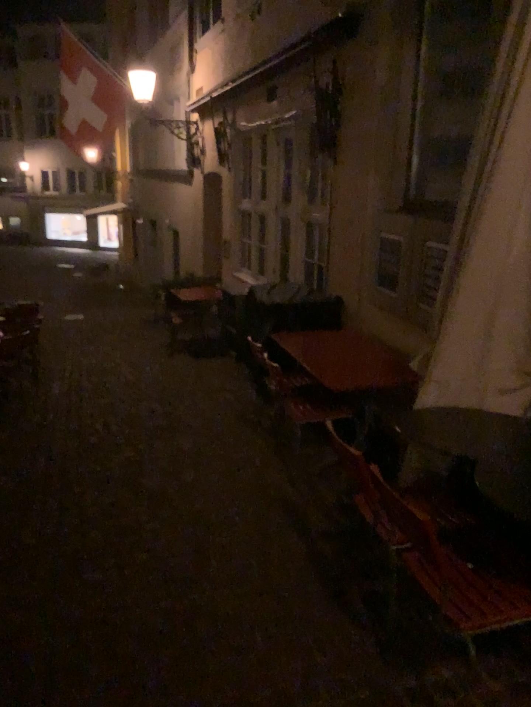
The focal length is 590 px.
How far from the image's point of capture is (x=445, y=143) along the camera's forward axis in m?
3.90

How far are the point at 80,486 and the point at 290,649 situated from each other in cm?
196

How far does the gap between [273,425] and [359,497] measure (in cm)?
233

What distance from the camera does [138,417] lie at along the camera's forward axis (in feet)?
16.4

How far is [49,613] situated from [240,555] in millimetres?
883

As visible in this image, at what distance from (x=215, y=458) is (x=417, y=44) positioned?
10.6ft

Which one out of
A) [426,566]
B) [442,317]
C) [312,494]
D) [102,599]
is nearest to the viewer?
[426,566]

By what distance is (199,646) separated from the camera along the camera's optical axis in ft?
7.40

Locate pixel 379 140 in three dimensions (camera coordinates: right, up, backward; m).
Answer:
(0.93, 1.67, -4.84)

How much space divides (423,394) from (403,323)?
1.58 metres

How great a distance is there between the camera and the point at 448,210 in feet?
12.7

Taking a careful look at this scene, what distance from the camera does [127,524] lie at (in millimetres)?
3217

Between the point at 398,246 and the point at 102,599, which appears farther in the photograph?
the point at 398,246

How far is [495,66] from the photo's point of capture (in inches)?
106

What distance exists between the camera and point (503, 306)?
2723 millimetres

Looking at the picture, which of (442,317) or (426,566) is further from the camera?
(442,317)

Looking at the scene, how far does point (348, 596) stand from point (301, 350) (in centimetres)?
210

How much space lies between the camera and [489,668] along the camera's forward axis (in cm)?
204

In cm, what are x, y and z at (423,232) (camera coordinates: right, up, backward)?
(107, 77, -399)

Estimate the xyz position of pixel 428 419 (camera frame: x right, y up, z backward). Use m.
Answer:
(0.69, -0.31, -2.51)

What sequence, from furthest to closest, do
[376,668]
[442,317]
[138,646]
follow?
[442,317]
[138,646]
[376,668]

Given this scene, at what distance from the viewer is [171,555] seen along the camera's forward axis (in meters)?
2.91

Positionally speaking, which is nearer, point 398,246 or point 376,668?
point 376,668
